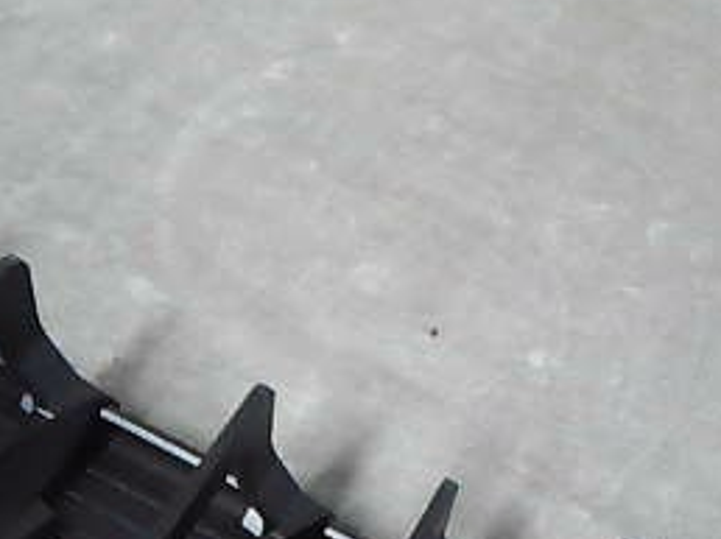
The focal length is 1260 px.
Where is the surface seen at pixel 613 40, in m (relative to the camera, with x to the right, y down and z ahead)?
(0.113, -0.102, 0.567)

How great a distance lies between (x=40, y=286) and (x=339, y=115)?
0.470 ft

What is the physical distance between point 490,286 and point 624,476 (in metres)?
0.09

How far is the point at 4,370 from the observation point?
14.97 inches

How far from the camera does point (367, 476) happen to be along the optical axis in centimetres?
41.0

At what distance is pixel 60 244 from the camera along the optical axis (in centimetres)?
45.4

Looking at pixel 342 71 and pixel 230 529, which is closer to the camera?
pixel 230 529

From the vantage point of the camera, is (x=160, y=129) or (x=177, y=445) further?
(x=160, y=129)

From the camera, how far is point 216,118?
50.4 cm

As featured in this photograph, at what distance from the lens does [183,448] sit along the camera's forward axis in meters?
0.38

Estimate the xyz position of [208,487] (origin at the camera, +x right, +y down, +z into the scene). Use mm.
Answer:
(-39, 56, 320)

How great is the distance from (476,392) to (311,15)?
0.652 ft

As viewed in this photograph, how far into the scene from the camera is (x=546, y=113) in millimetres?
531

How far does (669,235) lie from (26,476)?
0.867 feet

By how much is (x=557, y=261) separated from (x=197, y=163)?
0.14m

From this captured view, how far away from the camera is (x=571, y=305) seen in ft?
1.53

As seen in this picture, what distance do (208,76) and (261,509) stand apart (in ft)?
0.72

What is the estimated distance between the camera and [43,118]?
491 millimetres

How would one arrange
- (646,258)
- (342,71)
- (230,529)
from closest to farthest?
(230,529)
(646,258)
(342,71)

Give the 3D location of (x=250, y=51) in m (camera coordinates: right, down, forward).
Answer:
(-0.045, -0.090, 0.530)

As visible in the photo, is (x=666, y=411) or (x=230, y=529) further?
(x=666, y=411)

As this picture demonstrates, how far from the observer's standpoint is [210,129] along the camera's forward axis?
19.66 inches

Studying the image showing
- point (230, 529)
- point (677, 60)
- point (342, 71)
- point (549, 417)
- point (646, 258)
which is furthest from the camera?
point (677, 60)
